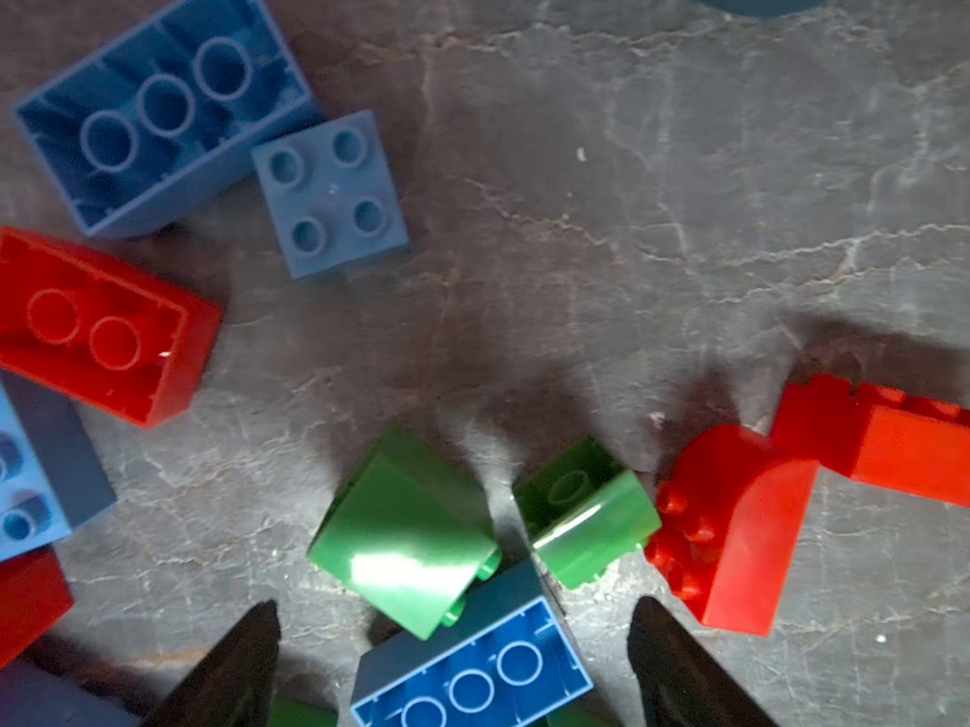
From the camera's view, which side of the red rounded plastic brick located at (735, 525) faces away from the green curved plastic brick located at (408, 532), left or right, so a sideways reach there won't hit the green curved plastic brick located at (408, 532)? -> right
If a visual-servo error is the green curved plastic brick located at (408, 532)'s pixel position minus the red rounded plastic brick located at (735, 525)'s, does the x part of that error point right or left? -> left
